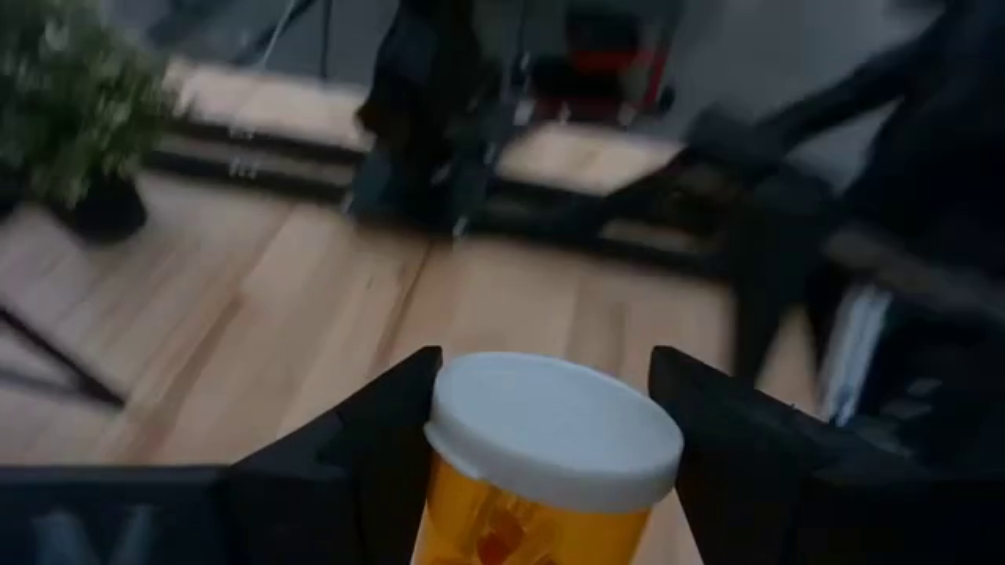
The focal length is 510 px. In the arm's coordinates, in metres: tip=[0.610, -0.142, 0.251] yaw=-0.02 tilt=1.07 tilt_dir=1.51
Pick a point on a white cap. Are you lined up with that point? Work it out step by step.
White cap: at (553, 415)
Spot straight below the gripper: (552, 376)
Error right in the image ≈ -0.003 m
Error up in the image ≈ -0.015 m
Image right, in the arm's axes = (cos(yaw), sin(yaw)) = (cos(-0.02), sin(-0.02)) = (1.000, -0.020)
Image up, in the arm's axes = (-sin(yaw), cos(yaw)) = (0.020, 1.000)
Move = error right * image right + error up * image up = -0.003 * (1.000, -0.020) + (-0.015) * (0.020, 1.000) = (-0.003, -0.015) m
Goal = tip + move = (0.610, -0.142) + (-0.003, -0.015) = (0.607, -0.157) m
Length of the move = sqrt((-0.003)^2 + (-0.015)^2) = 0.015 m
Lined up (within 0.02 m)? 0.015 < 0.02, so yes
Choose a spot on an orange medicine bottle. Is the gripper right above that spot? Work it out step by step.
Orange medicine bottle: at (506, 526)
Spot straight below the gripper: (552, 376)
Error right in the image ≈ -0.010 m
Error up in the image ≈ -0.033 m
Image right, in the arm's axes = (cos(yaw), sin(yaw)) = (cos(-0.02), sin(-0.02)) = (1.000, -0.020)
Image up, in the arm's axes = (-sin(yaw), cos(yaw)) = (0.020, 1.000)
Move = error right * image right + error up * image up = -0.010 * (1.000, -0.020) + (-0.033) * (0.020, 1.000) = (-0.011, -0.033) m
Goal = tip + move = (0.610, -0.142) + (-0.011, -0.033) = (0.599, -0.175) m
Length of the move = sqrt((-0.011)^2 + (-0.033)^2) = 0.035 m
Lined up (within 0.02 m)? 0.035 >= 0.02, so no
